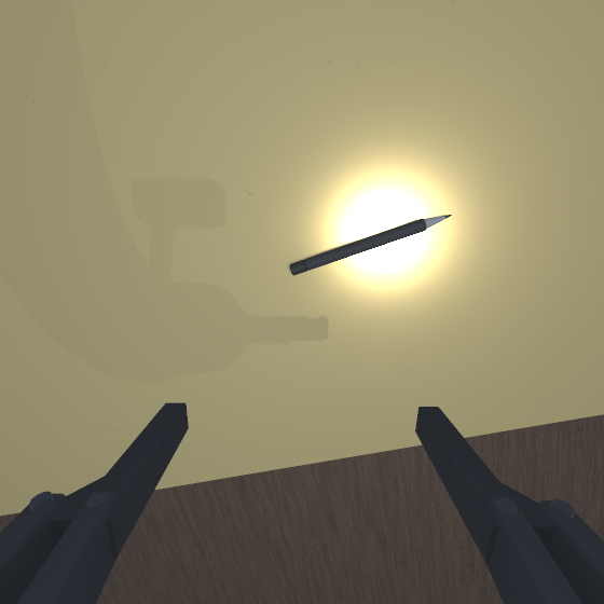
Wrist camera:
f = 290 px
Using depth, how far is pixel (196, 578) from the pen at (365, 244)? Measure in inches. The direct distance between pixel (196, 578) and the pen at (365, 244) works out to 77.6 in.
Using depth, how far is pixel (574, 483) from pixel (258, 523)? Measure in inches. The direct distance between pixel (574, 483) and pixel (258, 523) works out to 56.9 in.
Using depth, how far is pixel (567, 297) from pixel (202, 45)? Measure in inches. The direct distance between pixel (567, 297) and pixel (202, 45) works out to 13.2 in.
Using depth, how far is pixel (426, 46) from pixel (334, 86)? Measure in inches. The direct distance between pixel (426, 46) and pixel (334, 86) works out to 2.6 in.
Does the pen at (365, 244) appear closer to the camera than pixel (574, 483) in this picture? Yes
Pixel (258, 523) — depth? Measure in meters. The z-distance from the camera to pixel (258, 523) is 1.372 m.
